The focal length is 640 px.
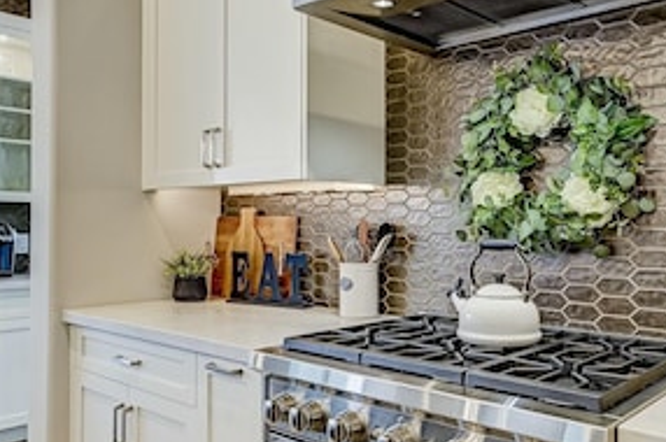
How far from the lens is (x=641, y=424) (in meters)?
0.96

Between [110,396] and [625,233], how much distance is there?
1.74 m

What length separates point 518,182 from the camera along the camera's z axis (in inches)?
70.9

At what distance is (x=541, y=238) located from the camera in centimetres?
173

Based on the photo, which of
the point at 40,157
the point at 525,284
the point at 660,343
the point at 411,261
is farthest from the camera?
the point at 40,157

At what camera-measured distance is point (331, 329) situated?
6.33 feet

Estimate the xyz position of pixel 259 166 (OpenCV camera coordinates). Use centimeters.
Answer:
(-22, -17, 216)

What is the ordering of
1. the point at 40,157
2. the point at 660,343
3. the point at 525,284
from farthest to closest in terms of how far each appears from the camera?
the point at 40,157, the point at 525,284, the point at 660,343

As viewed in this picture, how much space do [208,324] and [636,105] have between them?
1432mm

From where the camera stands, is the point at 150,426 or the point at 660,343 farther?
the point at 150,426

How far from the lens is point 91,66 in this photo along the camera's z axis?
8.50 feet

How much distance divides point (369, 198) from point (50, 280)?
1197 mm

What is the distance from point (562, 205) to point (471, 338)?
46 centimetres

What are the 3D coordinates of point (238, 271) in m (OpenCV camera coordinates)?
(-0.37, 0.22, 2.75)

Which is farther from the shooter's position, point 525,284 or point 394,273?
point 394,273

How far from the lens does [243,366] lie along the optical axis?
1.69m

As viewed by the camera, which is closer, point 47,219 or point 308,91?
point 308,91

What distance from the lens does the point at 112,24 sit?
267cm

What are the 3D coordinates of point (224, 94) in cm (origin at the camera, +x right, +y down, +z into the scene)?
(-36, -43, 232)

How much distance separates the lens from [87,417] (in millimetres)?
2398

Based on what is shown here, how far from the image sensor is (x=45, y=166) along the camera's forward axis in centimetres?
251

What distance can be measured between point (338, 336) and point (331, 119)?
0.73m

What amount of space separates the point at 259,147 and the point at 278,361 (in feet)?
2.73
